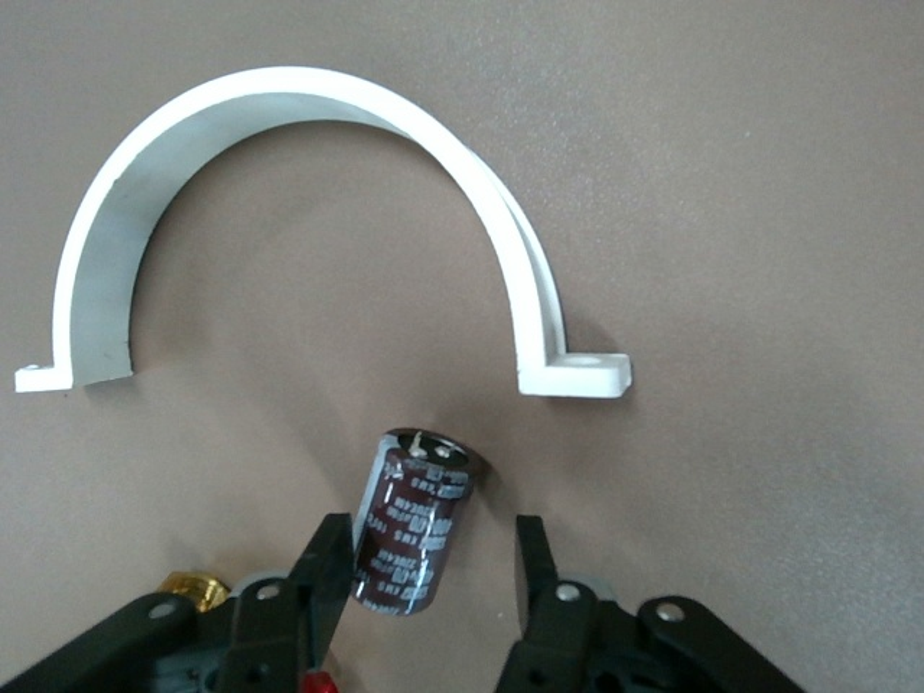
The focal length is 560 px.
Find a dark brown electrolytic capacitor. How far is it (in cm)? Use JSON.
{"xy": [416, 520], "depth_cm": 15.0}
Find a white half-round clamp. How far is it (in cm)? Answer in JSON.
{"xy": [289, 109], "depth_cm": 16.5}
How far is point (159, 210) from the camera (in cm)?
19.0
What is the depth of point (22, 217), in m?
0.210
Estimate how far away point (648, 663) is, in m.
0.102
